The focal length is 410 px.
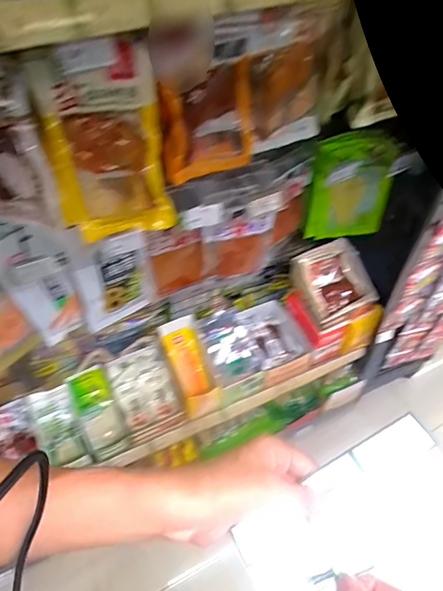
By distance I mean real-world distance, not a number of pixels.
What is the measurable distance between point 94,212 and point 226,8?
1.083 ft

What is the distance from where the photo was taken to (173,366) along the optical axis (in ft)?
3.460

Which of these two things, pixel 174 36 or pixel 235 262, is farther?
pixel 235 262

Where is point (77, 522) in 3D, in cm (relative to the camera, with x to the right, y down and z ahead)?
(-11.3, 17.8, 32.0)

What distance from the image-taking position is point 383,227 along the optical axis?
125.1 cm

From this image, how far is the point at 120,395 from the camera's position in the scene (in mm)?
1025

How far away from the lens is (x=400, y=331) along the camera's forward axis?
113.2cm

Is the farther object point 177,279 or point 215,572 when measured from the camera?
point 215,572

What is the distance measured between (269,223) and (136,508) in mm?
641

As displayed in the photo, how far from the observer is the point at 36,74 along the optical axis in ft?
1.580

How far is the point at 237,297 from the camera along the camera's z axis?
1.250 m

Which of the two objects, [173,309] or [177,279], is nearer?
[177,279]

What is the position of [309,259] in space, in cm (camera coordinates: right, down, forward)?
(23.1, -9.3, 107.3)

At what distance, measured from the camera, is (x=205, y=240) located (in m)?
0.832

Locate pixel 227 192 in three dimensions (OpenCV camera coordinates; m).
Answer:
(0.011, -0.194, 0.772)

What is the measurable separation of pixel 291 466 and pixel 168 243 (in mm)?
538

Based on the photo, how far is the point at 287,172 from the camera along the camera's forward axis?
33.37 inches

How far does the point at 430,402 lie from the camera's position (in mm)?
1566

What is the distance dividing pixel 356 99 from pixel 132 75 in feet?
1.499

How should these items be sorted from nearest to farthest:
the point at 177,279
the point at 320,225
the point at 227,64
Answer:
the point at 227,64 → the point at 177,279 → the point at 320,225

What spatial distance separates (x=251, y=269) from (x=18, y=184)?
1.720 ft

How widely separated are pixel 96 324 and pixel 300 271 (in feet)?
1.736

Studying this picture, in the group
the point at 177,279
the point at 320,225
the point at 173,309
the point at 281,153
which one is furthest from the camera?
the point at 173,309
